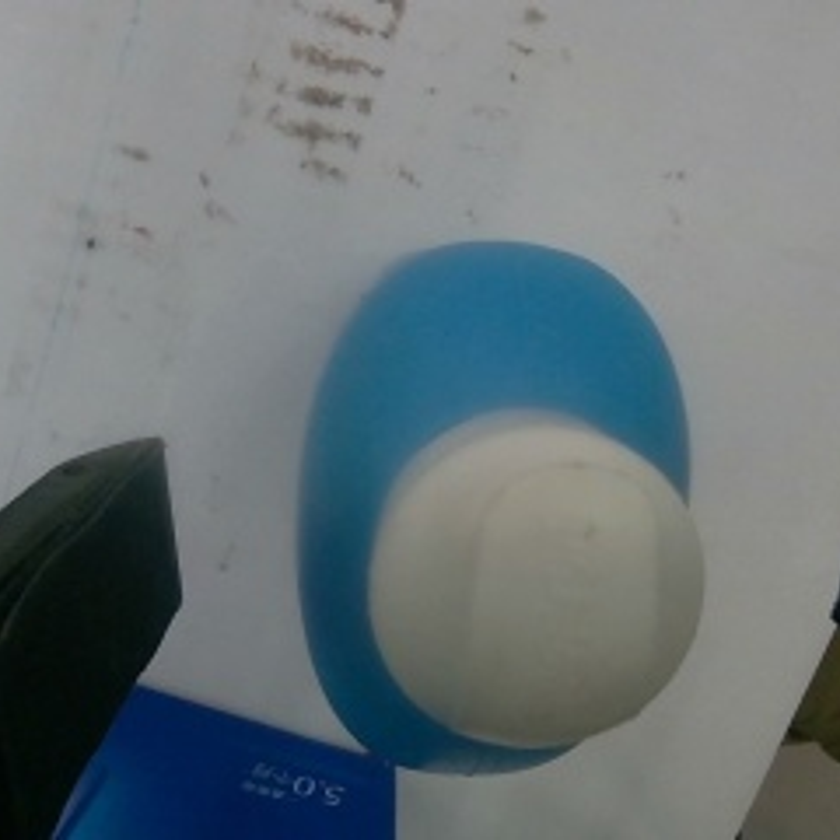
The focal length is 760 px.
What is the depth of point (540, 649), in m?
0.07
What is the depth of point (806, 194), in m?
0.26
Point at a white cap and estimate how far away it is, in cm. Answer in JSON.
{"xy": [537, 572], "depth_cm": 6.5}
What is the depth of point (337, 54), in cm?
23.8
